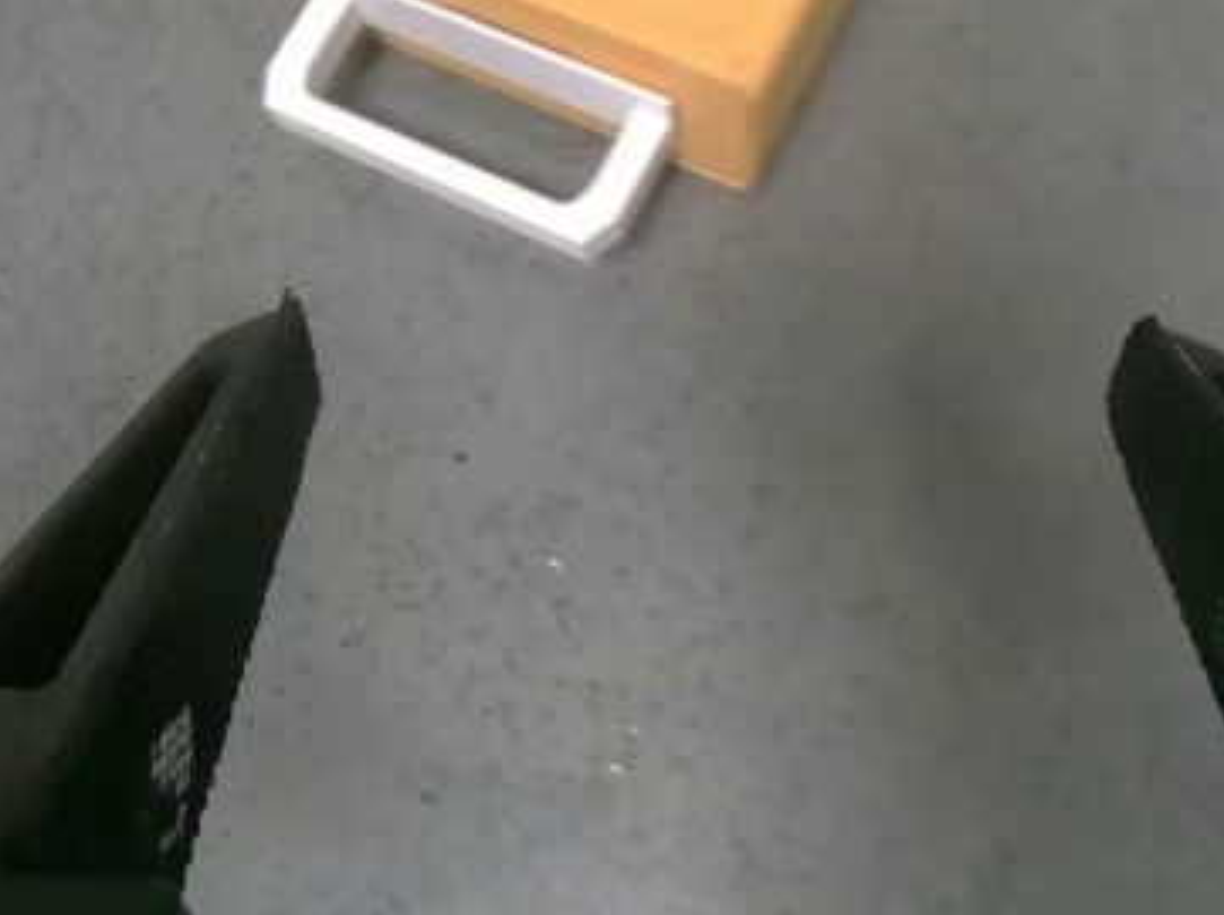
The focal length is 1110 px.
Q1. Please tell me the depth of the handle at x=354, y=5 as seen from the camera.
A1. 409mm.

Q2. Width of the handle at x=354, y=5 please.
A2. 61mm.

